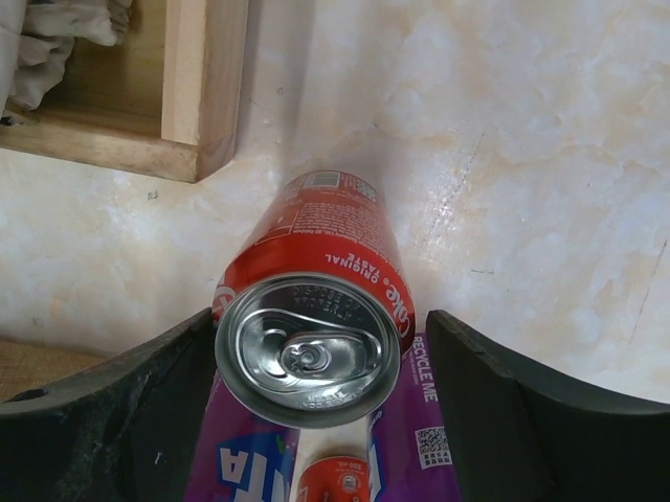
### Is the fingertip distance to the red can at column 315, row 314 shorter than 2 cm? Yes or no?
No

